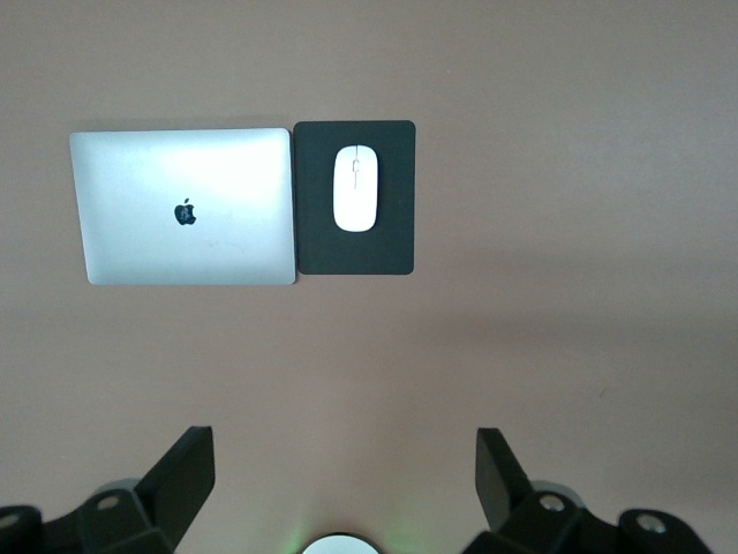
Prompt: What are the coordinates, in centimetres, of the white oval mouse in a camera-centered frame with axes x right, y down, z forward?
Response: (-2.0, -12.6, 60.4)

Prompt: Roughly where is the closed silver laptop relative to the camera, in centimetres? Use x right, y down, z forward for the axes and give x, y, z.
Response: (-26.8, -10.4, 61.7)

